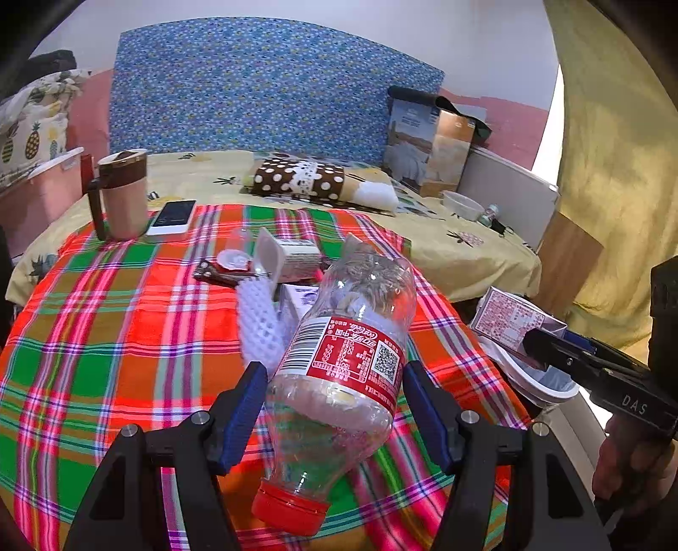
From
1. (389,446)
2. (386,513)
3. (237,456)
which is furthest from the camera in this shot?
(389,446)

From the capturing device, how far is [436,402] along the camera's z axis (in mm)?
80

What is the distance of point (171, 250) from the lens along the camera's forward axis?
0.944 ft

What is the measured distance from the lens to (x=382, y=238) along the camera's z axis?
1.414 feet

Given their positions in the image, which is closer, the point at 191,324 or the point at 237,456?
the point at 237,456

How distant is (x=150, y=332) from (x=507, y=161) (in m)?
1.44

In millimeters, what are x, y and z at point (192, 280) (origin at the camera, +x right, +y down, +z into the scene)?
(-160, -17, 256)

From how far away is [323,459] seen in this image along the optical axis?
0.276 feet

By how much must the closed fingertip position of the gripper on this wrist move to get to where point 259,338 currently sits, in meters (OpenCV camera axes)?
(-0.059, -0.002, 0.059)

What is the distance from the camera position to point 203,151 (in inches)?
40.41

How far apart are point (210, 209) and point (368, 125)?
3.970 feet

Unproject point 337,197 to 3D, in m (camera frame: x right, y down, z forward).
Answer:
(0.000, -0.291, 0.735)

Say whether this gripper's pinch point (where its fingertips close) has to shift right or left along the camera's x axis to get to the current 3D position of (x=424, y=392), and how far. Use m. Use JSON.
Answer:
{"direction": "right", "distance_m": 0.032}

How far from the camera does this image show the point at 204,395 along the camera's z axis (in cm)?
16.4

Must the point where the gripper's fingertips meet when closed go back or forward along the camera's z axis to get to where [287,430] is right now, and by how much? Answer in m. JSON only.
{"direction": "back", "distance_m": 0.042}

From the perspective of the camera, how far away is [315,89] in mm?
1014

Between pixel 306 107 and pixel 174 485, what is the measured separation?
1.45m

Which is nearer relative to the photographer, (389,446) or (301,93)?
(389,446)

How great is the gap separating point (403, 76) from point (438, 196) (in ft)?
2.51

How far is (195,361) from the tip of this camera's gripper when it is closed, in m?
0.13

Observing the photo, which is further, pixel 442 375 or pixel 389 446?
pixel 442 375

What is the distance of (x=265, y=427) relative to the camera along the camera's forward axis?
161 mm

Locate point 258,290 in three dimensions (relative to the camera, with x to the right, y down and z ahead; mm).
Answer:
(-71, -5, 227)

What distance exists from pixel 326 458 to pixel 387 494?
95 millimetres

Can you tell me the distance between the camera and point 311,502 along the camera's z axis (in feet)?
0.24

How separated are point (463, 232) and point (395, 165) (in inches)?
26.09

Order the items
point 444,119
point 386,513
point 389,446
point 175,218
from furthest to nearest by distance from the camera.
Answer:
point 444,119, point 175,218, point 389,446, point 386,513
